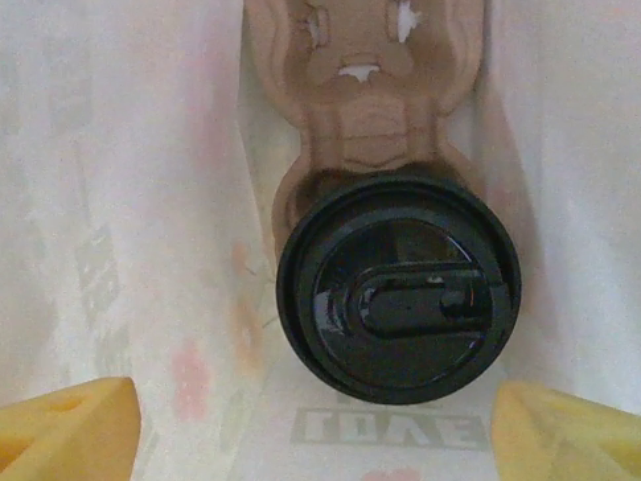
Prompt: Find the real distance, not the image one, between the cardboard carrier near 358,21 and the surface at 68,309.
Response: 0.225 meters

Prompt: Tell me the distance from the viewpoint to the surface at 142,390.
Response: 0.135 meters

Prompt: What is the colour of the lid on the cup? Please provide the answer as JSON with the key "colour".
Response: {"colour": "black"}

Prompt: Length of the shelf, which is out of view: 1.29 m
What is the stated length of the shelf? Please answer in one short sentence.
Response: The stated length of the shelf is 1.29 m.

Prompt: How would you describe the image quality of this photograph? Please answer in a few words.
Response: Slightly grainy and soft

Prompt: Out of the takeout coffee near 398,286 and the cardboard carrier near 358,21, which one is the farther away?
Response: the cardboard carrier

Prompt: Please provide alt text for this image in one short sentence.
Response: A lidded cup sits in a moulded carrier between two yellow gripper fingers, seen from above.

